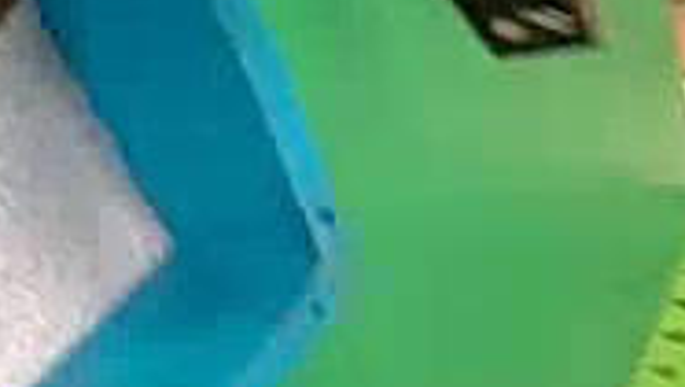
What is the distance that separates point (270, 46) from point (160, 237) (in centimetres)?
11.5

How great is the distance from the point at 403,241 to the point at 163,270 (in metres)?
0.22

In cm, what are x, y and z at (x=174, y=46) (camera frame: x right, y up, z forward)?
(-6.2, 5.4, 28.4)

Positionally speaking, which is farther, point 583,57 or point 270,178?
point 583,57

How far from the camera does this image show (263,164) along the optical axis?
299mm

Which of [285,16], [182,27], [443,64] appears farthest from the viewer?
[443,64]

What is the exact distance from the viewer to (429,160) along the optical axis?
556 mm

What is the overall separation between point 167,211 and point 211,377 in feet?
0.29

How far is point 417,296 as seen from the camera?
55.0 centimetres

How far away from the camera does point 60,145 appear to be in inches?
12.40

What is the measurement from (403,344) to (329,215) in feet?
0.80

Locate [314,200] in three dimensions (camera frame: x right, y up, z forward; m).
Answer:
(-0.011, -0.003, 0.307)

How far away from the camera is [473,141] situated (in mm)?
601

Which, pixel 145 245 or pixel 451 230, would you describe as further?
pixel 451 230

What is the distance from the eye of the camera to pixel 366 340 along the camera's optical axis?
0.51 meters

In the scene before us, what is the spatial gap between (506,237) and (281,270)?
0.36 metres

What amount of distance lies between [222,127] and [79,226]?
79 mm

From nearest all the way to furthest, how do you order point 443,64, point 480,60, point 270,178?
point 270,178
point 443,64
point 480,60

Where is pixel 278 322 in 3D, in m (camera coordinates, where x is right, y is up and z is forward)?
(-0.025, -0.048, 0.301)

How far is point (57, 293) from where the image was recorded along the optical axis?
0.31 meters

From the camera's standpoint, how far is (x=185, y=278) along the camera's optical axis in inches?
13.41

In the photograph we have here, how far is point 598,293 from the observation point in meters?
0.79

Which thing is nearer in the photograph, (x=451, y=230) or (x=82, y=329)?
(x=82, y=329)
